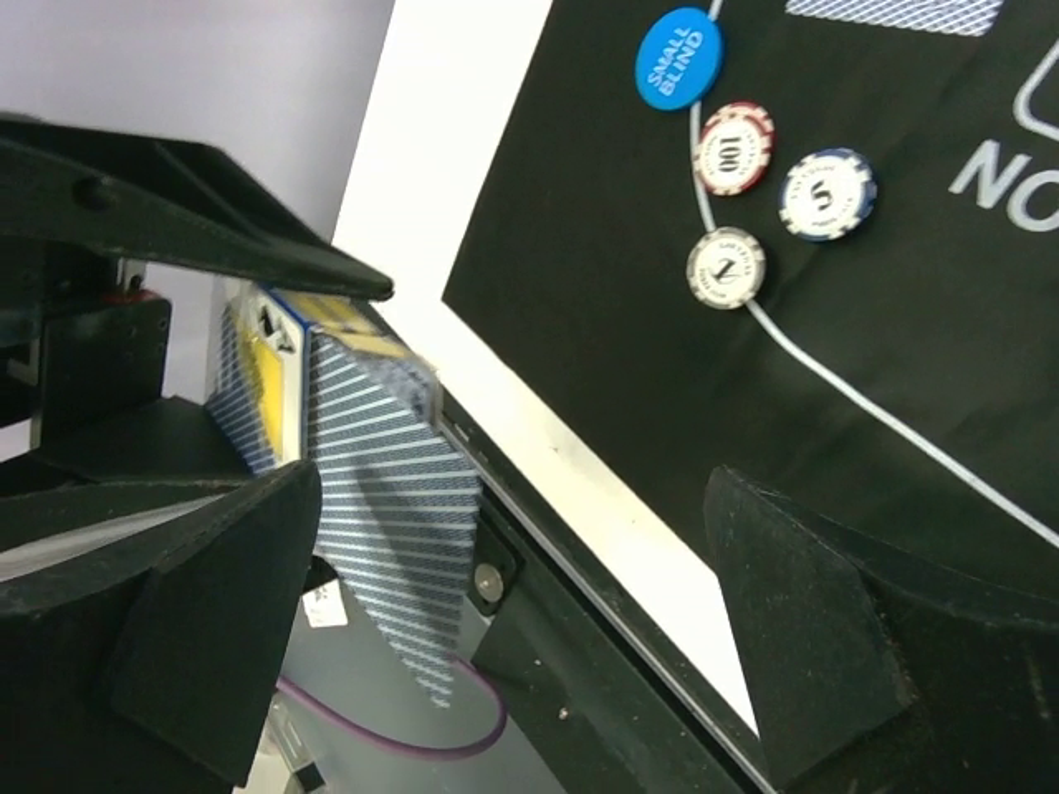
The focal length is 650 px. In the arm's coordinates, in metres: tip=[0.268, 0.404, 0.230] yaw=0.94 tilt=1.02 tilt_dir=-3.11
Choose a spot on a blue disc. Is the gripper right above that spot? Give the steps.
Blue disc: pixel (679, 58)
Spot straight below the gripper: (513, 476)
Gap right in the picture ~ -0.093 m (measured in the arm's xy plane; from this camera angle, the point appears right of the landing spot)
Gap up in the picture ~ 0.170 m
Picture right, in the arm's axes = (cos(yaw), sin(yaw)) = (cos(0.94), sin(0.94)) = (0.590, 0.808)
Picture up, in the arm's axes = (-sin(yaw), cos(yaw)) = (-0.808, 0.590)
Move = gap right * picture right + gap up * picture up = -0.093 * (0.590, 0.808) + 0.170 * (-0.808, 0.590) = (-0.192, 0.025) m
Goal = tip + move = (0.268, 0.404) + (-0.192, 0.025) = (0.076, 0.429) m
Length of the move = sqrt((-0.192)**2 + 0.025**2) = 0.194 m
Lined up (within 0.02 m)? 0.194 >= 0.02, so no
